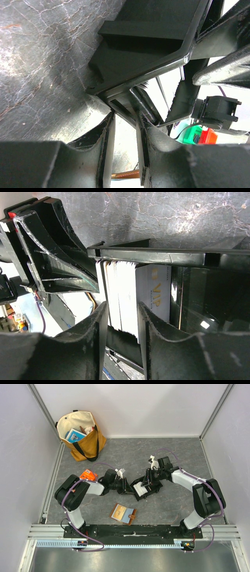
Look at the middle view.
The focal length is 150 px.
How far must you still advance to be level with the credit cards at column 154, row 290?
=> About 1.2 cm, forward only.
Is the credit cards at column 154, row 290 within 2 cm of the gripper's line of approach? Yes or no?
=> no
